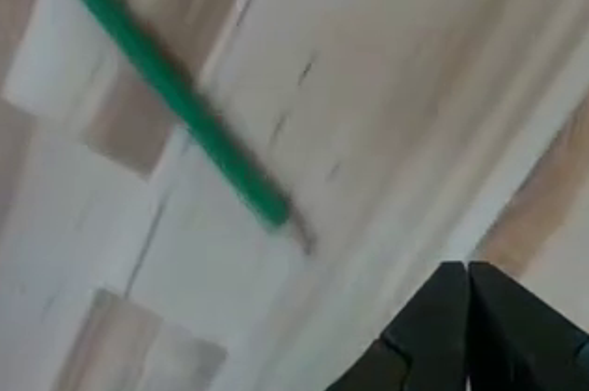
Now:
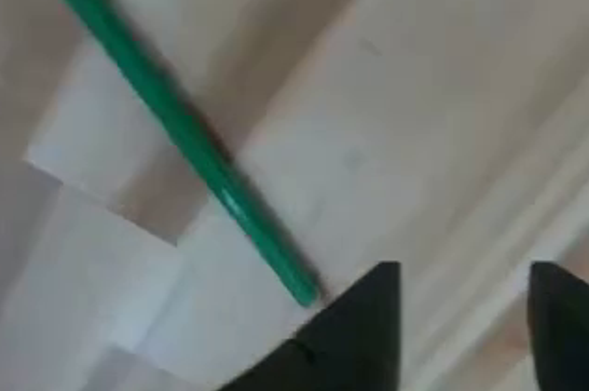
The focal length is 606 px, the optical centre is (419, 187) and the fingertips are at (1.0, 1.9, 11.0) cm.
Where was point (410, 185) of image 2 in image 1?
[372, 86]
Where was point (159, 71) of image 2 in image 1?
out of view
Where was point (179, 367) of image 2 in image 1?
[168, 310]
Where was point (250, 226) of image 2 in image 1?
[217, 151]
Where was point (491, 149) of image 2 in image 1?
[447, 44]
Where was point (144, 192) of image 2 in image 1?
[112, 123]
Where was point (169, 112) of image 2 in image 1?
[126, 34]
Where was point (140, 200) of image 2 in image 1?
[110, 131]
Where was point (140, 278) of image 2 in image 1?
[120, 215]
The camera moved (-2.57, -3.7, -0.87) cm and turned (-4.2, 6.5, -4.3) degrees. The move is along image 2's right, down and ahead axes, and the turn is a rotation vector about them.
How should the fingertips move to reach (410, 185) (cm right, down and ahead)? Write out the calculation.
In image 1: (372, 86)
Lens distortion: small
Corrected for the turn = (372, 86) rotated by (4.2, -6.5, 4.3) degrees = (310, 32)
Disparity in y = 32 - 185 = -153 px
Pixels from centre = 32 - 187 = -155 px
Depth = (focal length · move down - pixels from centre · move ahead) / disparity = (606 · (-3.7) - (-155) · (-0.87)) / (-153) = (-2242.2 - 134.85) / (-153) = -2377.05 / (-153) = 15.5 cm
Right of the camera = (x - centre x) · depth / focal length = (410 - 419) · 15.5 / 606 = -0.2 cm
Down from the camera = (y - centre y) · depth / focal length = (185 - 187) · 15.5 / 606 = -0.1 cm
Offset = (right, down, depth) - fingertips = (-0.2, -0.1, 15.5) - (1.0, 1.9, 11.0) = (-1.2, -2.0, 4.5) cm
If I closed now, would that point be between the fingertips? no
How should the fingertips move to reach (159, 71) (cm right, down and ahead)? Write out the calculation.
In image 1: out of view, so can't triangulate
Depth by eye ≈ 14.6 cm
Right of the camera = (x - centre x) · depth / focal length = (159 - 419) · 14.6 / 606 = -6.3 cm
Down from the camera = (y - centre y) · depth / focal length = (71 - 187) · 14.6 / 606 = -2.8 cm
Offset = (right, down, depth) - fingertips = (-6.3, -2.8, 14.6) - (1.0, 1.9, 11.0) = (-7.3, -4.7, 3.6) cm
If I closed now, would that point be between the fingertips? no
